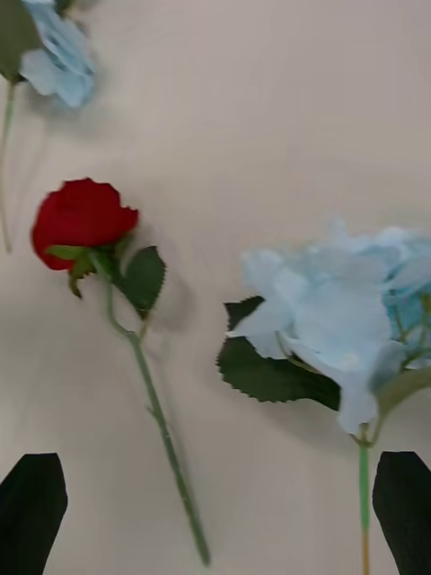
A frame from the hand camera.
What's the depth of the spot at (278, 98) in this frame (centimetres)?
around 27.9 centimetres
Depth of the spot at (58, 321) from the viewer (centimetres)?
around 35.8 centimetres
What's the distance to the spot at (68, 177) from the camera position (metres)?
around 0.389 metres
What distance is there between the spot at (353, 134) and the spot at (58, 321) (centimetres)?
around 31.2 centimetres
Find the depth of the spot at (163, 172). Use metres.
around 0.323 metres
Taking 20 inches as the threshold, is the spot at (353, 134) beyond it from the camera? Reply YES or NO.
NO
